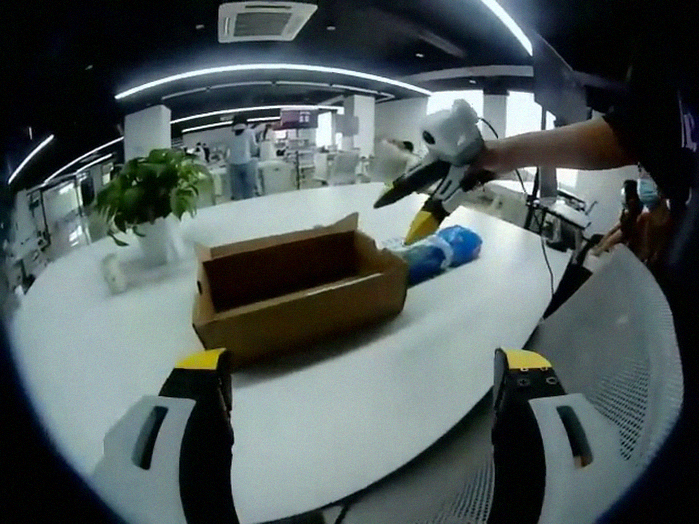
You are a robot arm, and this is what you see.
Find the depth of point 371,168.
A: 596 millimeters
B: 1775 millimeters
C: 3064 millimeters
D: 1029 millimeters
C
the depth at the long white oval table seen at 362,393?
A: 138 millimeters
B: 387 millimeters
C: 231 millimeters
C
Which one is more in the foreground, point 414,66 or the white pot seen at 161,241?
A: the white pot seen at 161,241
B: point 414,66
A
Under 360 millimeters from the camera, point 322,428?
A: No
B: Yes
B
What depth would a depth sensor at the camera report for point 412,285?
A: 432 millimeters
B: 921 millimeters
A
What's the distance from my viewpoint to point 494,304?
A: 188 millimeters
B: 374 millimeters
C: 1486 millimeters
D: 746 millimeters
B
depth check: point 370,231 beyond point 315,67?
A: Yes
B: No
B
